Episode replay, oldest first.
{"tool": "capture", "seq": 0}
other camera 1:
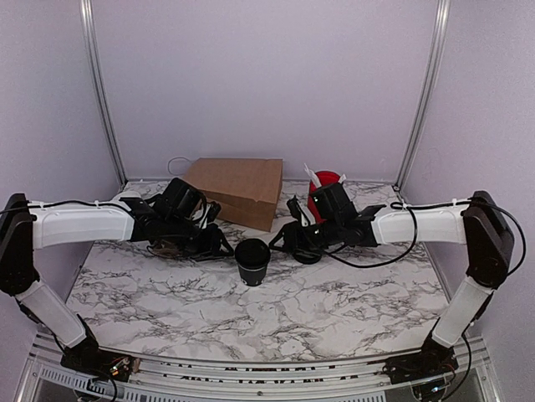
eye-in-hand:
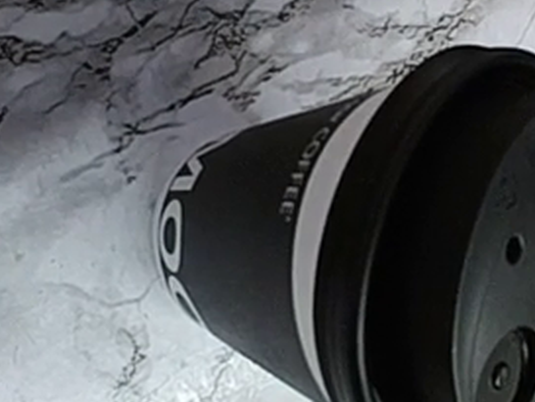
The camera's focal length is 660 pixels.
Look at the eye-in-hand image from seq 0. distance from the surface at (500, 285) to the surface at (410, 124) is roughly 30 millimetres
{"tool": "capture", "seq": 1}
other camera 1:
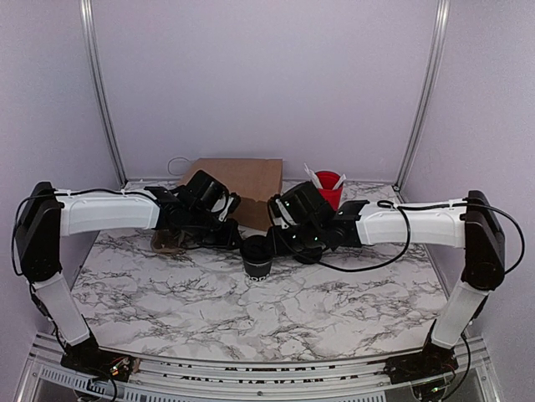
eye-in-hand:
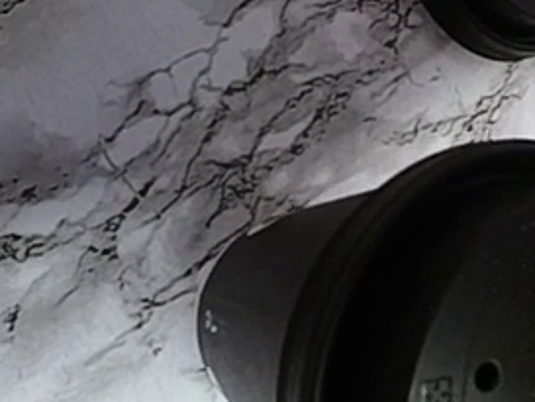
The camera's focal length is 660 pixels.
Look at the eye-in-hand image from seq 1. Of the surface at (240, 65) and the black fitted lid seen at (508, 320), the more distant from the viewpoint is the surface at (240, 65).
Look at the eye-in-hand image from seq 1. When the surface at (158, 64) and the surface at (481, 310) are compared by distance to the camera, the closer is the surface at (481, 310).
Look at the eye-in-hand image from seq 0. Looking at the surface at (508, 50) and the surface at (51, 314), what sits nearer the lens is the surface at (508, 50).
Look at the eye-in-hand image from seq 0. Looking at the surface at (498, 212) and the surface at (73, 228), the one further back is the surface at (73, 228).
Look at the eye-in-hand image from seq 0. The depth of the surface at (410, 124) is 101 millimetres.
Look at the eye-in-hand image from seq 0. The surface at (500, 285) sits 102 millimetres from the camera.
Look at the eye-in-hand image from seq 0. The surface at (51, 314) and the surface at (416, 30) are 175 millimetres apart.
